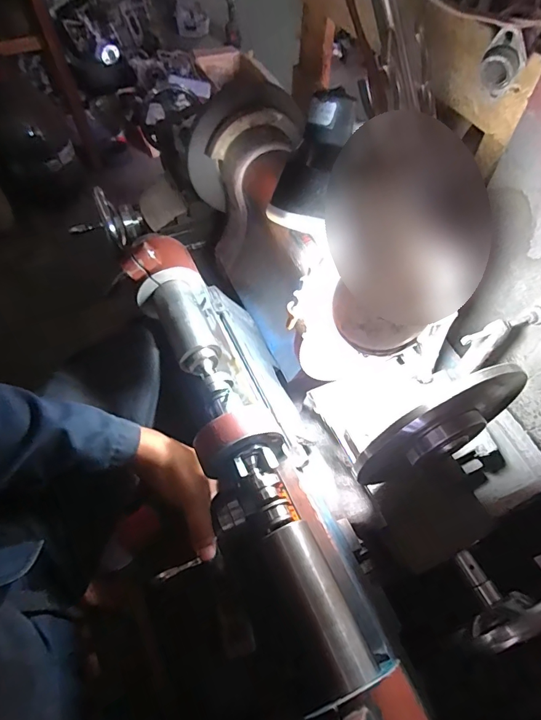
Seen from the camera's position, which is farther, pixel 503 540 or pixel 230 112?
pixel 503 540

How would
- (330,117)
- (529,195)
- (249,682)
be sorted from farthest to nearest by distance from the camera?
(249,682) → (529,195) → (330,117)

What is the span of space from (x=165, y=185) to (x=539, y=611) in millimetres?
831

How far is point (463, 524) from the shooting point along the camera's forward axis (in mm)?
451

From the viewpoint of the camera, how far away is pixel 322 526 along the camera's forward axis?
402 millimetres

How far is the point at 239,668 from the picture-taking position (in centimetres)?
72.8

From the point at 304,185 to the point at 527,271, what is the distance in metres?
0.368

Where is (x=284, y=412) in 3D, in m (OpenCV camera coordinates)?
(0.017, 0.062, 0.511)

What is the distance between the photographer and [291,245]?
1.783 feet

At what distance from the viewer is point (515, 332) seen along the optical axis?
620 mm

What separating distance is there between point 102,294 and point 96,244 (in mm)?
173

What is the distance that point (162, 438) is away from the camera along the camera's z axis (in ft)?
1.531

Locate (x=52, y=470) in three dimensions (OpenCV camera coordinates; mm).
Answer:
(-222, 113, 444)

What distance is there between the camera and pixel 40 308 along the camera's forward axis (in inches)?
60.57

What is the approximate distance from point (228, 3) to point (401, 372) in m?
2.542

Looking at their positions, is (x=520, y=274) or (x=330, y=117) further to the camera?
(x=520, y=274)

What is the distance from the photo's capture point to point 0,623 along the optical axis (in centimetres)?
35.0

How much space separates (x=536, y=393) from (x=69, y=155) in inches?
65.30

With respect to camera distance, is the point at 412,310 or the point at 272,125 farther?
the point at 272,125

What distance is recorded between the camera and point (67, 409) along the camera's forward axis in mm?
441

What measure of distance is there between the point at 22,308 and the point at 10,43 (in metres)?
0.865

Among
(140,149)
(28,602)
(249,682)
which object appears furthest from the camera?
(140,149)

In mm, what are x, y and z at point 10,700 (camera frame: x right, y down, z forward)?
(-170, 224, 281)
